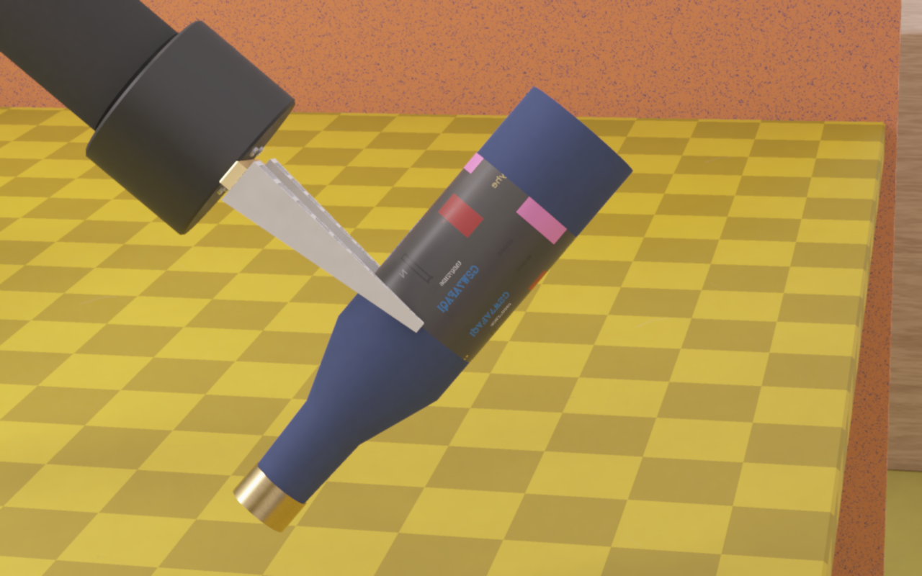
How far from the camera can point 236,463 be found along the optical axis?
1.109 meters

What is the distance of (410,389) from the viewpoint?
2.950 ft

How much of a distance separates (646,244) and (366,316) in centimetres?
57.0

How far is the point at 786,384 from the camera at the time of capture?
3.881 ft

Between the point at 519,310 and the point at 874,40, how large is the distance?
0.545 metres

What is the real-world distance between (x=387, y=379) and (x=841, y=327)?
1.515ft

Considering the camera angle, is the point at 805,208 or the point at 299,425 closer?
the point at 299,425

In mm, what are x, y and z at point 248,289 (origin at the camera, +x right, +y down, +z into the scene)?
(-147, 1, 1384)

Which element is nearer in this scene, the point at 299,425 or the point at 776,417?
the point at 299,425

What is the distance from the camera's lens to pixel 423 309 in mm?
892

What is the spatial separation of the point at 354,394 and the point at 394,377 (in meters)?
0.021

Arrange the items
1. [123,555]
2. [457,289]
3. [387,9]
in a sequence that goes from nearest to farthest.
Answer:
[457,289], [123,555], [387,9]

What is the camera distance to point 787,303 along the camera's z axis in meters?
1.312

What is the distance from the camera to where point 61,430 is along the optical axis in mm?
1163

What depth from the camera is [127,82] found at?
0.882 meters

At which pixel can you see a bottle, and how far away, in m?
(446, 290), 0.891 m

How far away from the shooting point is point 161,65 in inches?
34.37

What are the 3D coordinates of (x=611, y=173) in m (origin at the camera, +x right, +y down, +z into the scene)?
(0.068, -0.051, 0.898)
